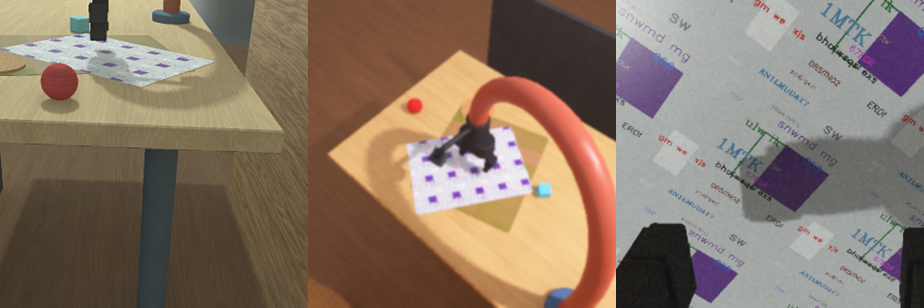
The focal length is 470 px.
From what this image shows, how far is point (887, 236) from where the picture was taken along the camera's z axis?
176 millimetres

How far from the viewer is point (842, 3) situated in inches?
5.44

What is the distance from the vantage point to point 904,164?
0.160 metres

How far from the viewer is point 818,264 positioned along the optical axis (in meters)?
0.188

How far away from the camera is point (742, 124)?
0.165 m

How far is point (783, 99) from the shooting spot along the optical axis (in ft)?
0.516
